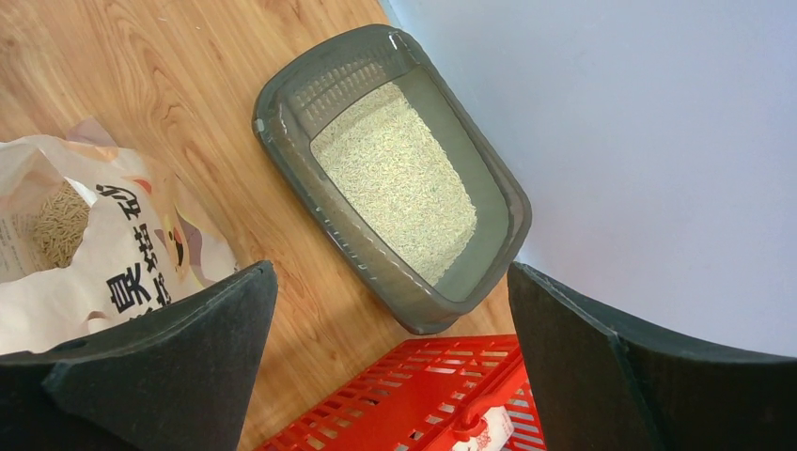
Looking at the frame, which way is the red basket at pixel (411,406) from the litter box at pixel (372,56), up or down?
down
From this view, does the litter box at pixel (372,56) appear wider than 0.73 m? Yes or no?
no
